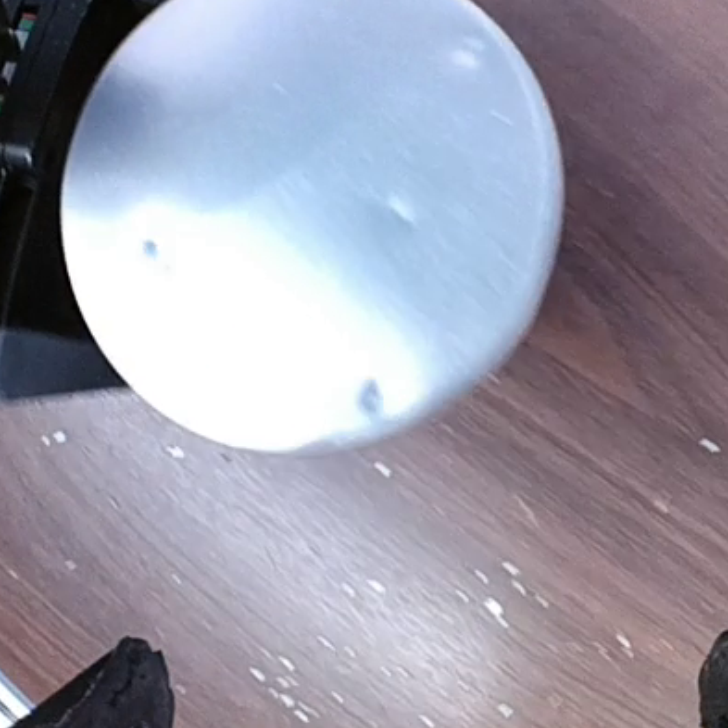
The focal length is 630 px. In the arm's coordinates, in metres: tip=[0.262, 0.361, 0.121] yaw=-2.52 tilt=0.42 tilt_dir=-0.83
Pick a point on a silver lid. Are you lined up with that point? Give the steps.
Silver lid: at (312, 182)
Going straight down, the gripper lands at: (449, 514)
Offset right in the picture ≈ -0.016 m
Offset up in the picture ≈ 0.079 m
Picture right, in the arm's axes = (cos(yaw), sin(yaw)) = (cos(-2.52), sin(-2.52)) = (-0.813, -0.582)
Picture up, in the arm's axes = (-sin(yaw), cos(yaw)) = (0.582, -0.813)
Move = offset right × picture right + offset up × picture up = -0.016 × (-0.813, -0.582) + 0.079 × (0.582, -0.813) = (0.059, -0.055) m
New position = tip + move = (0.262, 0.361) + (0.059, -0.055) = (0.321, 0.306) m
Distance to move = √(0.059² + (-0.055)²) = 0.081 m
Lined up (within 0.02 m)? 0.081 ≥ 0.02, so no
